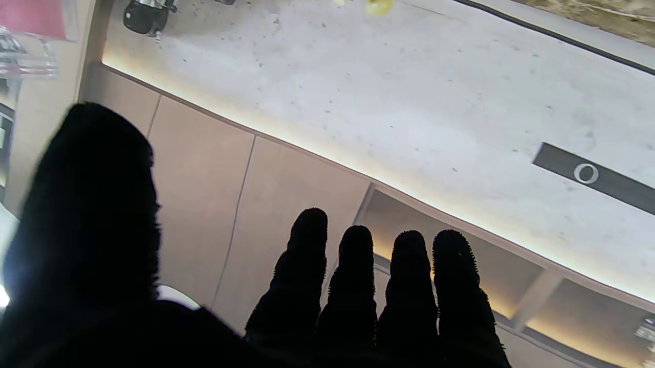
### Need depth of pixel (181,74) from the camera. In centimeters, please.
Maybe 57.7 cm.

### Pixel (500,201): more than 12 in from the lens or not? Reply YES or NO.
YES

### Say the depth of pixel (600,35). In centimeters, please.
Its depth is about 42.1 cm.

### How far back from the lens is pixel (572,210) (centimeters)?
It's about 43.4 cm away.

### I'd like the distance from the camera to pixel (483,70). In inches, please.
About 17.9 in.

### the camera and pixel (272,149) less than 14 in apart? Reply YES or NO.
NO

